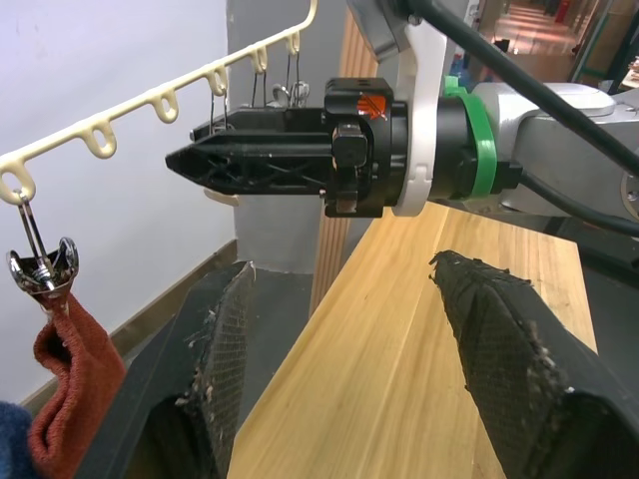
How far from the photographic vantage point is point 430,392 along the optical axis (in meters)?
0.343

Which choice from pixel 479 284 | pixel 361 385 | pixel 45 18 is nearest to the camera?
pixel 479 284

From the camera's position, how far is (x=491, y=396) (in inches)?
2.95

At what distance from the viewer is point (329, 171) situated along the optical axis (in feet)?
0.495

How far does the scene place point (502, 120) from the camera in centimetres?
15.8

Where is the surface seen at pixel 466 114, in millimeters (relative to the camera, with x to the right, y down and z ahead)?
(62, -51, 161)

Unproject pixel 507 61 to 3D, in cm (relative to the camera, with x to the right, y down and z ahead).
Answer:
(5.6, -5.2, 11.4)

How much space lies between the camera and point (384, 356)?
0.369 m

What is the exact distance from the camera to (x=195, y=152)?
147mm

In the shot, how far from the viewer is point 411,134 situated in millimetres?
152

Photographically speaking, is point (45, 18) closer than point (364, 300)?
No

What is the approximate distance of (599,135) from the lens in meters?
0.127

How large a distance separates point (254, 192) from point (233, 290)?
8.4 centimetres

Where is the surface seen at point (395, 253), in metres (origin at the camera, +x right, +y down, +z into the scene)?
(0.100, 0.022, 0.509)

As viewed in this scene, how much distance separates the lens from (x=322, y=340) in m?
0.376

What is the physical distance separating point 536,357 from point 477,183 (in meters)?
0.109

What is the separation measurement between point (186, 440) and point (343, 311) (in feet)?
1.169

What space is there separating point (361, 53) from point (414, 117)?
329mm

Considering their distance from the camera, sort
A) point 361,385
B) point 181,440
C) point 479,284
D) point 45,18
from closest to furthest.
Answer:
point 181,440 → point 479,284 → point 361,385 → point 45,18

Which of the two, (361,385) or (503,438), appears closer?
(503,438)

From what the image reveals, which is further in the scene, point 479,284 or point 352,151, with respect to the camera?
point 352,151

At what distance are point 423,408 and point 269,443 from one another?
0.132 metres
